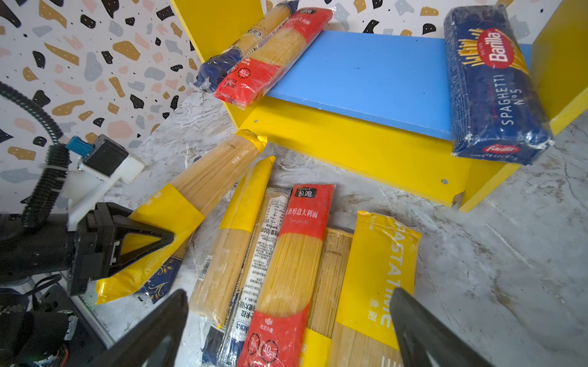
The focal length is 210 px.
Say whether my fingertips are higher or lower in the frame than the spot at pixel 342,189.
lower
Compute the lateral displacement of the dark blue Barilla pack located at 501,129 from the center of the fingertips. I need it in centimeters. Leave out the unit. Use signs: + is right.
20.1
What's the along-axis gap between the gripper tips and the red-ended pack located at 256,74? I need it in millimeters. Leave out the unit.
312
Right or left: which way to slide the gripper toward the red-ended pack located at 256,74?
left
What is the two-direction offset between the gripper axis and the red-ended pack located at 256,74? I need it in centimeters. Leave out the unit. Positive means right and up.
[-5.0, 8.3]
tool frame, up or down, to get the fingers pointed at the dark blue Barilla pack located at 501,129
up
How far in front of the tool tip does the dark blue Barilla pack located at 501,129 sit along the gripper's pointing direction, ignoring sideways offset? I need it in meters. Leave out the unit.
0.129
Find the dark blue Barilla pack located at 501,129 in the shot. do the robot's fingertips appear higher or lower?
lower
